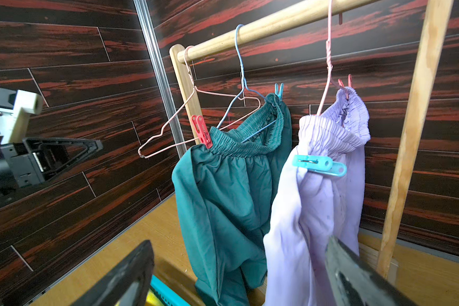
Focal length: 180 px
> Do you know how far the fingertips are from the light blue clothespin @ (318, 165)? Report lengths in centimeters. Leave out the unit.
11.4
